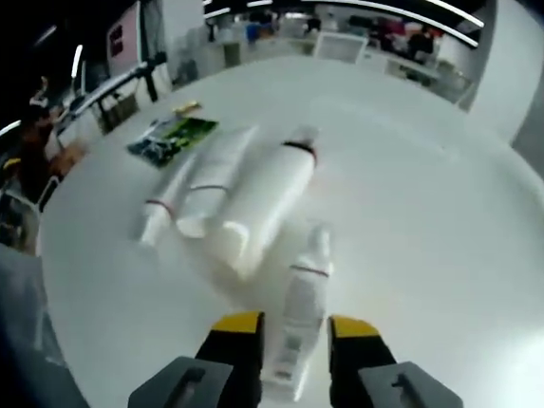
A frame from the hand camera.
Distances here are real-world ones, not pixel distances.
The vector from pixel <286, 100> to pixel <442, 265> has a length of 14.7 inches.
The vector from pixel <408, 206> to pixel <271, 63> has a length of 30.3 inches.
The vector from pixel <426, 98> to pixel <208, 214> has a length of 29.7 inches.
